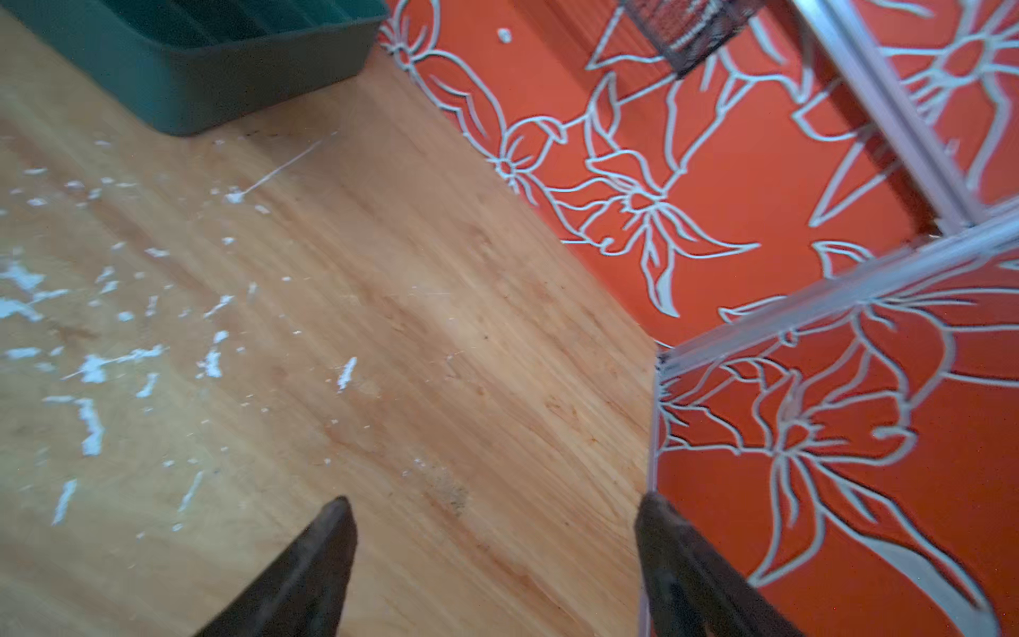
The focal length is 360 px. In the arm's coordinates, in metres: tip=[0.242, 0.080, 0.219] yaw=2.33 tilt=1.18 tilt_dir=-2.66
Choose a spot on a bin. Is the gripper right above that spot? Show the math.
Bin: at (220, 93)
Going straight down, the gripper lands at: (313, 556)
Offset right in the picture ~ -0.168 m
Offset up in the picture ~ 0.299 m
Picture right, in the arm's axes = (cos(yaw), sin(yaw)) = (cos(2.33), sin(2.33)) = (-0.688, 0.725)
Picture up, in the arm's axes = (-sin(yaw), cos(yaw)) = (-0.725, -0.688)
Move = offset right * picture right + offset up * picture up = -0.168 * (-0.688, 0.725) + 0.299 * (-0.725, -0.688) = (-0.101, -0.328) m
New position = tip + move = (0.242, 0.080) + (-0.101, -0.328) = (0.141, -0.248) m
Length of the move = sqrt((-0.101)**2 + (-0.328)**2) = 0.343 m
Lined up (within 0.02 m)? 0.343 >= 0.02, so no
